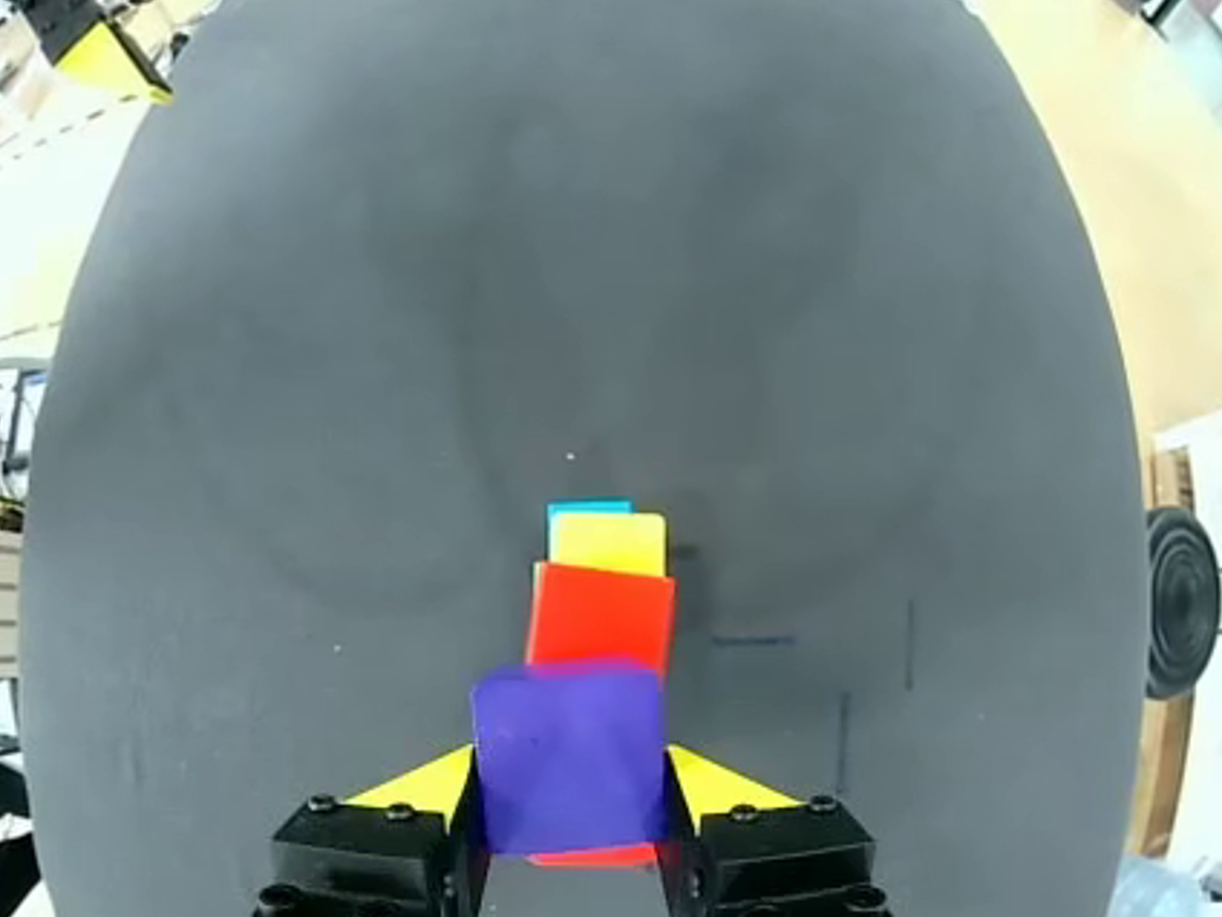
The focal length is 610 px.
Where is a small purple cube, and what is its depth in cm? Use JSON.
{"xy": [566, 733], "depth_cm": 10.4}
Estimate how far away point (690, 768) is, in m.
0.103
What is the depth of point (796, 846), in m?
0.076
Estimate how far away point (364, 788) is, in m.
0.238
